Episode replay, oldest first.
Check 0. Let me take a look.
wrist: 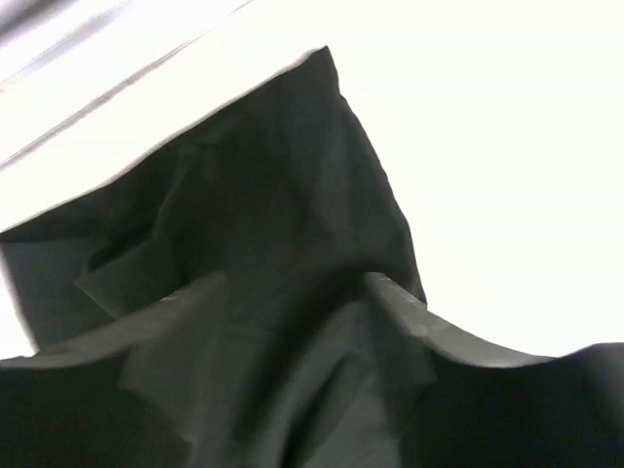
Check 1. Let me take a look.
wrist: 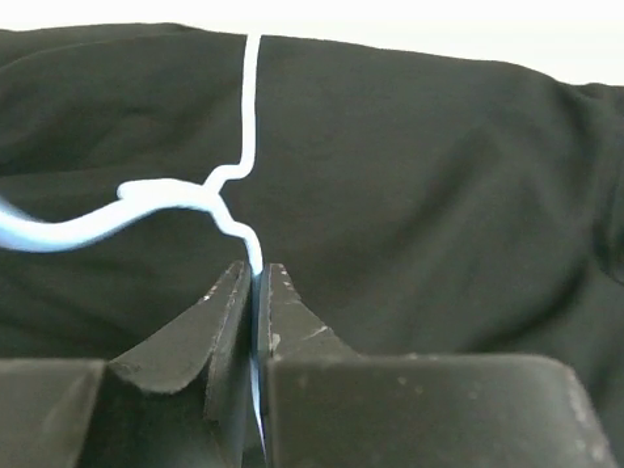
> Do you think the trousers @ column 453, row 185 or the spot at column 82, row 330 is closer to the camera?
The spot at column 82, row 330.
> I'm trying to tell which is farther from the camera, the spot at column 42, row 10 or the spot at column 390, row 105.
The spot at column 390, row 105 is further away.
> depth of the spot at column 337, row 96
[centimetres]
Depth: 27.4cm.
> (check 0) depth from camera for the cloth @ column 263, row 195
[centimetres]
It's about 17.1cm away.
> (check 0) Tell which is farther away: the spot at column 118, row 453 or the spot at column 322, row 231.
the spot at column 322, row 231
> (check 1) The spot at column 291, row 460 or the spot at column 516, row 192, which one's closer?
The spot at column 291, row 460 is closer to the camera.
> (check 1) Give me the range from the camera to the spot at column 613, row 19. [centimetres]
Somewhere near 34.9cm.
